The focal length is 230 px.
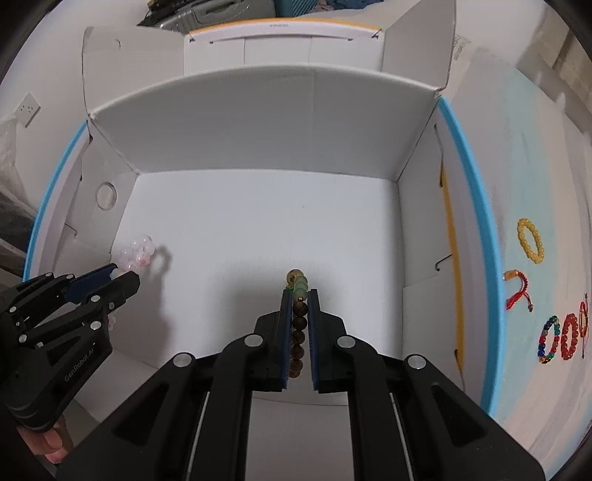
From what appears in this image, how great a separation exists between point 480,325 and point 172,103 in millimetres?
263

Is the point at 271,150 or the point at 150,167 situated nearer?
the point at 271,150

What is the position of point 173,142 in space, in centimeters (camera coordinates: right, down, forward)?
(-13.3, -10.2, 19.3)

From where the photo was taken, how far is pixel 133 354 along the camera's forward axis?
16.9 centimetres

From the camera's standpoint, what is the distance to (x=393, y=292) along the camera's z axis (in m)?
0.187

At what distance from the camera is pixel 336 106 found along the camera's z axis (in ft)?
0.500

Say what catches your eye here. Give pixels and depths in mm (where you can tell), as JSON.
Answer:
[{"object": "brown wooden bead bracelet", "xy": [298, 322]}, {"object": "yellow bead bracelet", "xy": [531, 241]}, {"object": "box", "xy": [258, 118], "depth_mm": 169}, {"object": "pink beads", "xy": [138, 254], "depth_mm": 149}, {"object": "red cord bracelet", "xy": [520, 293]}, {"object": "multicoloured bead bracelet", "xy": [547, 339]}]

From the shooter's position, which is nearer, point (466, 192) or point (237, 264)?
point (466, 192)

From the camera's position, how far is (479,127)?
0.278m

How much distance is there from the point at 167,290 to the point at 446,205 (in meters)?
0.245

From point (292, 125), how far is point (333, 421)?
25.8cm

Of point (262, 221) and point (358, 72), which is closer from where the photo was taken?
point (358, 72)

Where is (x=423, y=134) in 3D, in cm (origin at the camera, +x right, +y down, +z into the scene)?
(10.0, -8.8, 15.4)

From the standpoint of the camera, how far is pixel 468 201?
0.325 feet

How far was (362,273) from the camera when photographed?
194mm

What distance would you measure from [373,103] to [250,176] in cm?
14.4

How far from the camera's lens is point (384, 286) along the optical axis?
0.622 feet

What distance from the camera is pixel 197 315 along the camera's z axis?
0.185m
